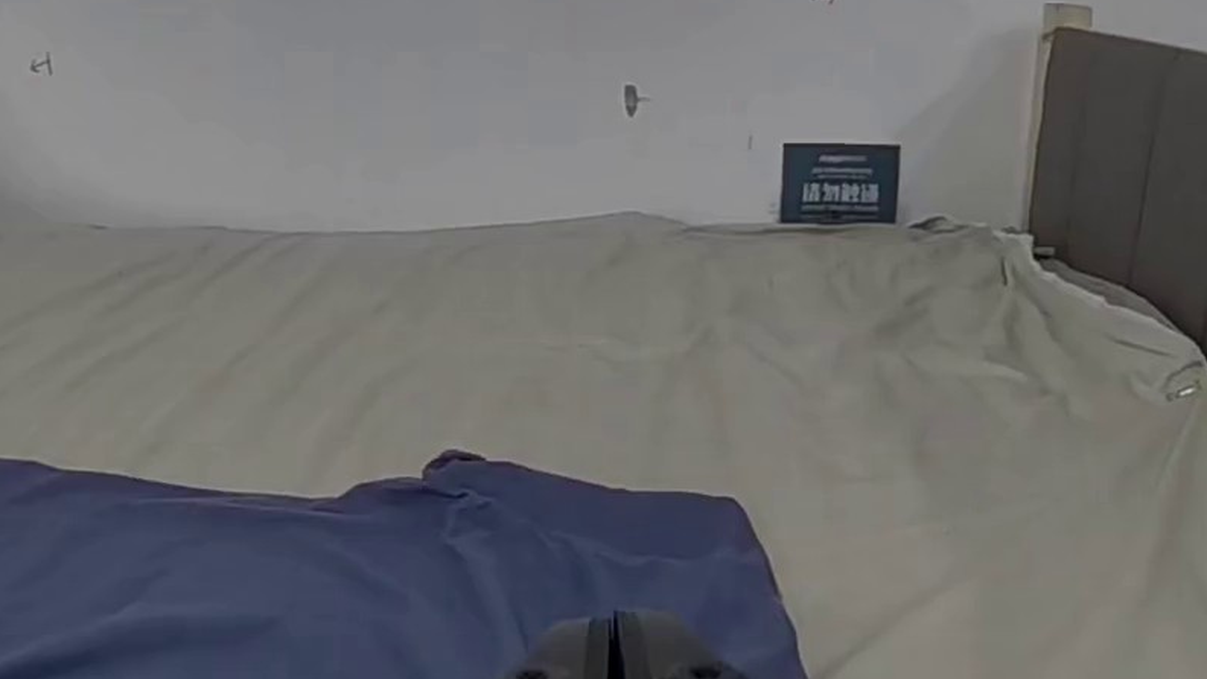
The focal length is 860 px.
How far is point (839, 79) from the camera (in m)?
1.208
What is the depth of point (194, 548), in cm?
49.8
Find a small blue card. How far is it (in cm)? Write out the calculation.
Pixel: (824, 177)
Edges: (783, 183), (897, 183)
Span in the image = 897 − 783 = 114 px
Actual span ≈ 17.5 cm
Depth = focal length × actual span / span in the image = 860 × 17.5 / 114 = 132.0 cm
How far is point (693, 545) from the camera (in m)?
0.519
